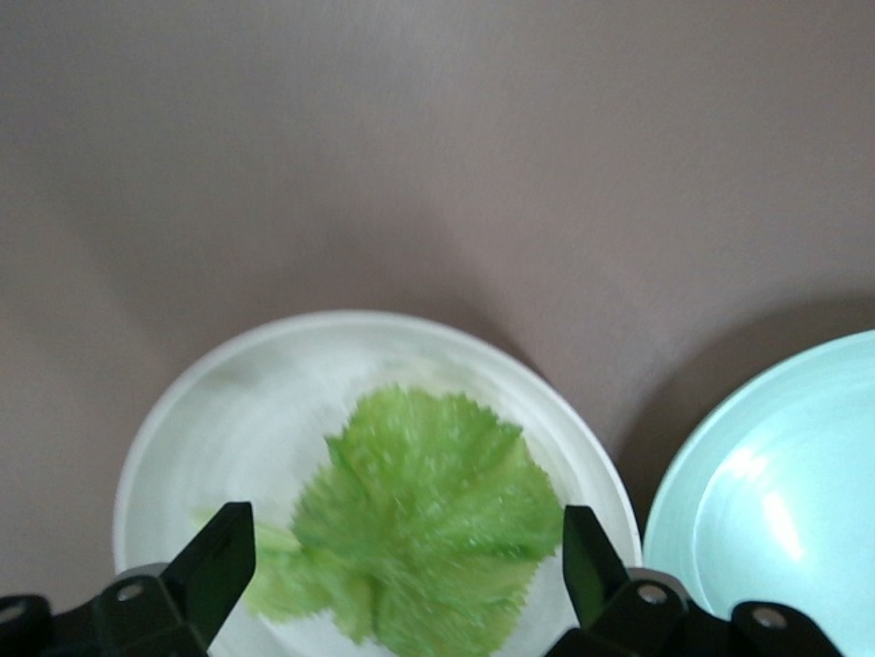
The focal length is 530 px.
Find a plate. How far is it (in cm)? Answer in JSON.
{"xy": [260, 397], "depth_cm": 22.6}
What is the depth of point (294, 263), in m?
0.23
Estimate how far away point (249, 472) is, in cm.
23.4
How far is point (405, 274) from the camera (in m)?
0.23
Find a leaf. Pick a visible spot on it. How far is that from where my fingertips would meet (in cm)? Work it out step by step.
Where the fingertips would meet: at (408, 534), depth ≈ 16.4 cm
Leaf: at (424, 508), depth ≈ 21.7 cm
Forward = object depth - fingertip depth = 21.7 - 16.4 = 5.3 cm
Right of the fingertips ≈ 0.3 cm
Down from the fingertips ≈ 0.9 cm
Straight-line distance = √(forward² + right² + down²) = √(5.3² + 0.3² + 0.9²) = 5.4 cm
